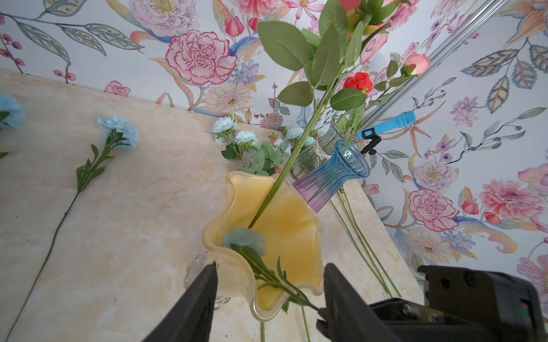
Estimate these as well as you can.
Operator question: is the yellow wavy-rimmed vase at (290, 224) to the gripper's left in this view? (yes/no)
No
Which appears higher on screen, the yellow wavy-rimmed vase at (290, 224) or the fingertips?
The yellow wavy-rimmed vase at (290, 224) is higher in the picture.
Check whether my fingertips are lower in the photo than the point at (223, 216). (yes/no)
Yes.
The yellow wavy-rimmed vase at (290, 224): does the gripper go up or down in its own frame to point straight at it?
In the end effector's frame, pointing straight at the yellow wavy-rimmed vase at (290, 224) requires the gripper to move down.
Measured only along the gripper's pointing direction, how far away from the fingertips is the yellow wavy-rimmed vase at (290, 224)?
Only counting the approach direction, the yellow wavy-rimmed vase at (290, 224) is forward of the fingertip plane by 12.9 cm.
